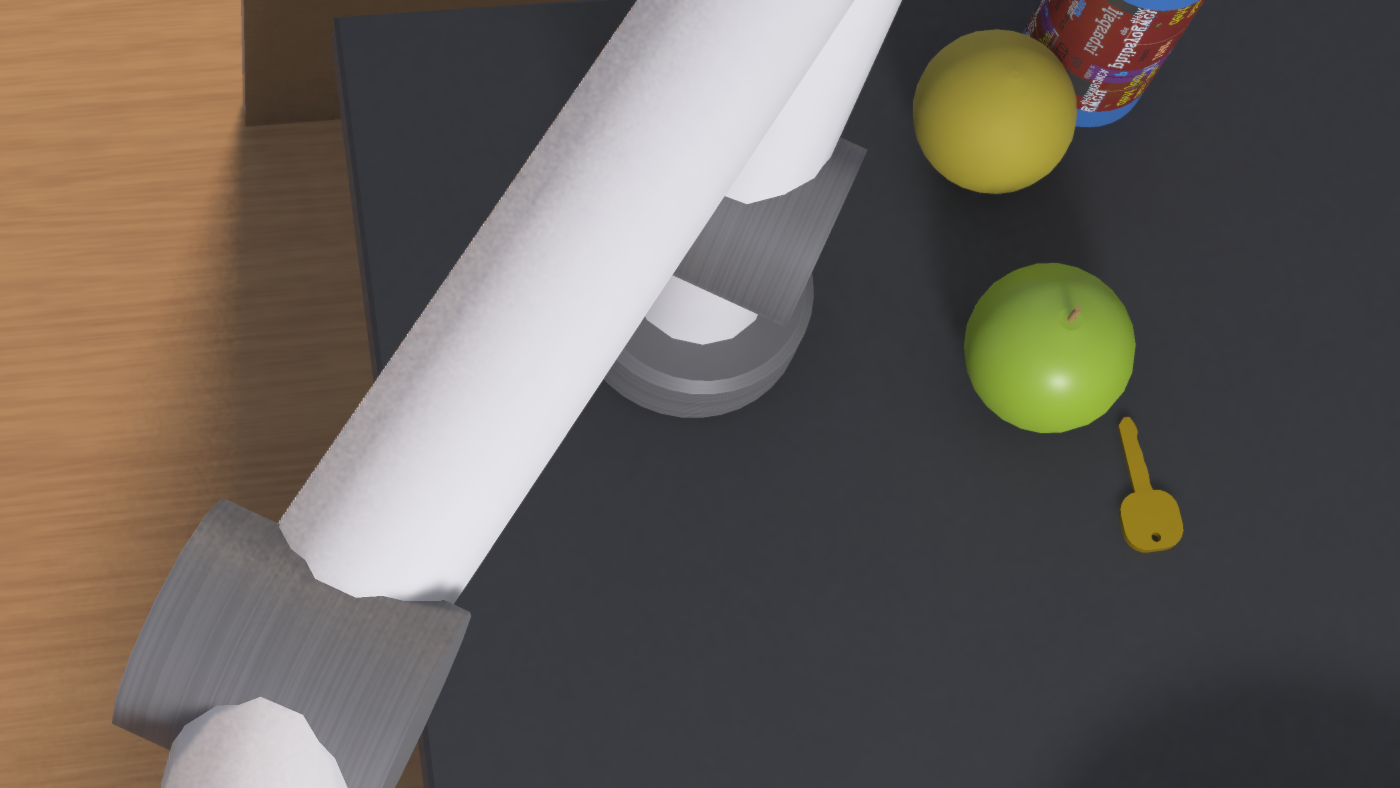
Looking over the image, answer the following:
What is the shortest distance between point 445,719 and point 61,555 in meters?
0.82

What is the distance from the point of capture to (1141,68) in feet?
3.67

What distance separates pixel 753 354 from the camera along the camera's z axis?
1071 mm

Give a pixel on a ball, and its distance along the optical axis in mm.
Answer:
(994,111), 1092 mm

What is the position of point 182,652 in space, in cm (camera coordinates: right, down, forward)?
(-13.9, 7.0, 74.1)

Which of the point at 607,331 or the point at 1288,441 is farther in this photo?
the point at 1288,441

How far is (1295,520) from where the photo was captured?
111.9 cm

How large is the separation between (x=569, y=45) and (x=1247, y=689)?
14.98 inches

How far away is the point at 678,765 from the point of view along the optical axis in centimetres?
104.6

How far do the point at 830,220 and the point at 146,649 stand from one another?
326 mm

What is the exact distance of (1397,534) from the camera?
3.685ft

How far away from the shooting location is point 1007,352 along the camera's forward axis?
42.04 inches

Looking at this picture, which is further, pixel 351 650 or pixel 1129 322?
pixel 1129 322

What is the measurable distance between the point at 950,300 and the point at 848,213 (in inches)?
2.18

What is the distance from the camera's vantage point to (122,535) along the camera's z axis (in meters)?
1.81

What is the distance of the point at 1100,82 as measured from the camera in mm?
1129

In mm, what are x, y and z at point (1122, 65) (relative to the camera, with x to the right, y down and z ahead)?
(171, -133, 1114)

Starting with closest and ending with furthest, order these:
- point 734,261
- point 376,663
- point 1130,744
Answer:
point 376,663 < point 734,261 < point 1130,744
